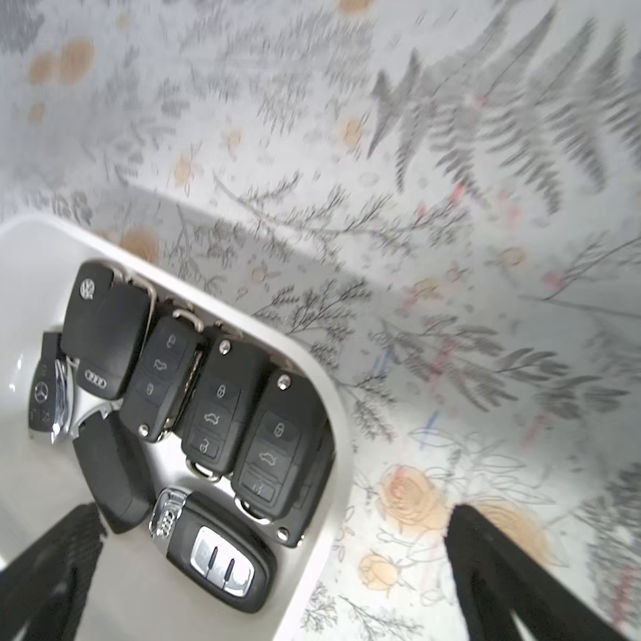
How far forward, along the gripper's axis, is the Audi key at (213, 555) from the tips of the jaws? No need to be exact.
Approximately 6 cm.
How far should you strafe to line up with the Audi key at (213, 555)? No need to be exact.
3 cm to the left.
